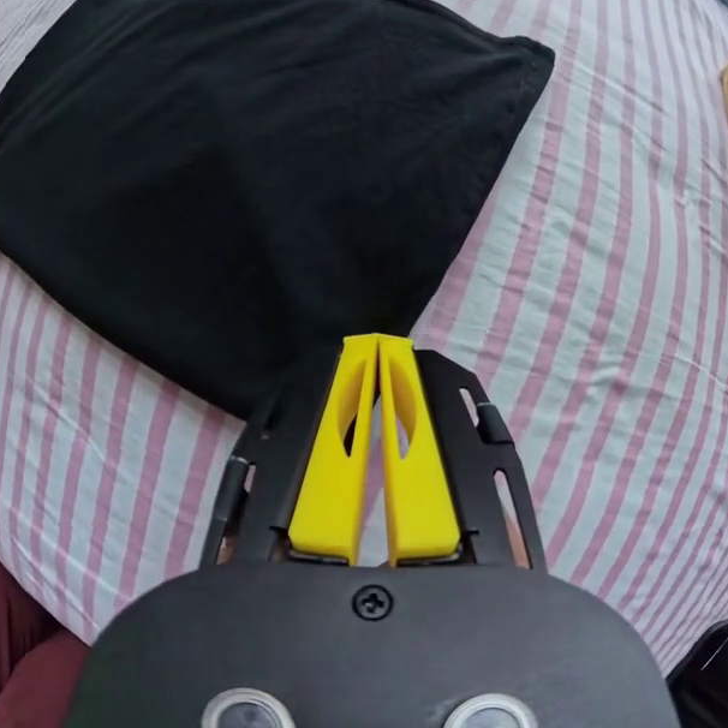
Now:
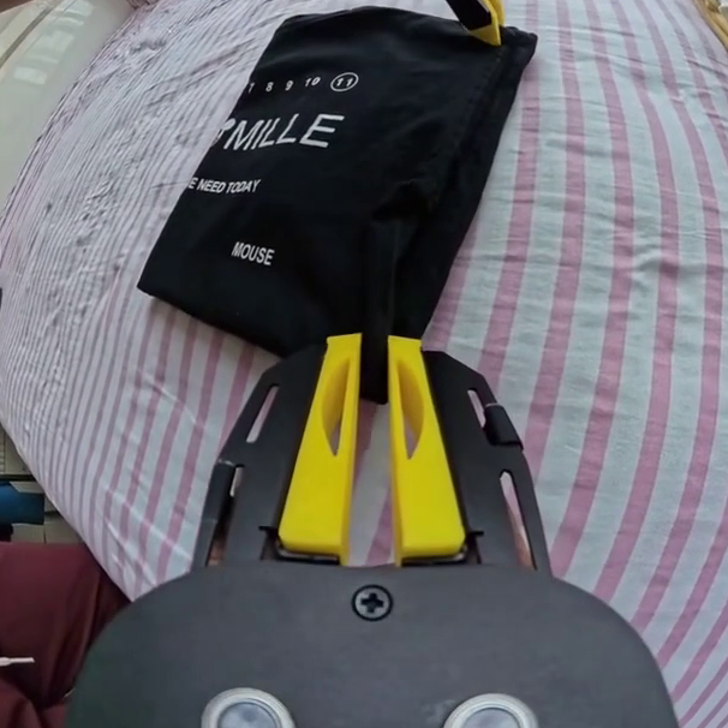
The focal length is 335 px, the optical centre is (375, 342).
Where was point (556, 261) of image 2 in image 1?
[528, 366]
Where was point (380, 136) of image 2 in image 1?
[371, 151]
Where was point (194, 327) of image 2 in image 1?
[96, 345]
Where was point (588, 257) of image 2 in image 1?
[556, 367]
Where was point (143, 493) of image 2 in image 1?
[52, 521]
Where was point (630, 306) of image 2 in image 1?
[576, 419]
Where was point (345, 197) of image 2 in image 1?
[313, 231]
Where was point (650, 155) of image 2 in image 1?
[642, 266]
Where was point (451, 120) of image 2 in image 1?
[462, 161]
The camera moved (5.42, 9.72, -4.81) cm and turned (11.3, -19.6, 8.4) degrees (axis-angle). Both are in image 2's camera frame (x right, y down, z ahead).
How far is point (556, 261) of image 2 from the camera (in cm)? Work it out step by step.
Same point in image 1: (528, 366)
Lens distortion: too large to triangulate
Estimated depth ≈ 22.6 cm
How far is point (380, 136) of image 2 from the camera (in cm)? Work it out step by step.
Same point in image 1: (371, 151)
Lens distortion: too large to triangulate
Estimated depth ≈ 28.1 cm
